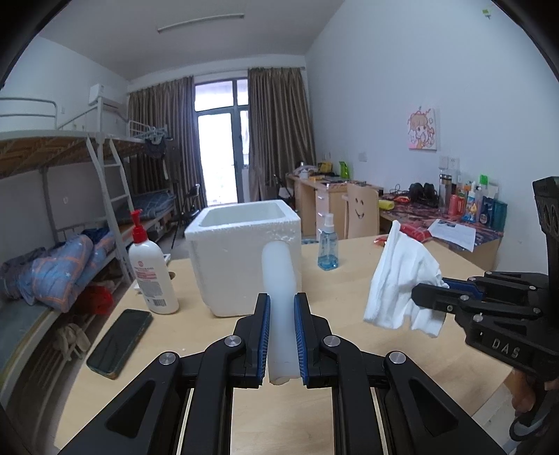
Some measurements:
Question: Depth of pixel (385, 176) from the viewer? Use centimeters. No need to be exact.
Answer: 171 cm

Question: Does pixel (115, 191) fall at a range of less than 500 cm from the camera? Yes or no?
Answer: Yes

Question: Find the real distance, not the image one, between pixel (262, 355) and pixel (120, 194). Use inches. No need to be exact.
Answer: 155 in

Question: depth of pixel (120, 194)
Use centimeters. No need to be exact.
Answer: 283 cm

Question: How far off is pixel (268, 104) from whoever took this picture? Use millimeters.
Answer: 3101 mm

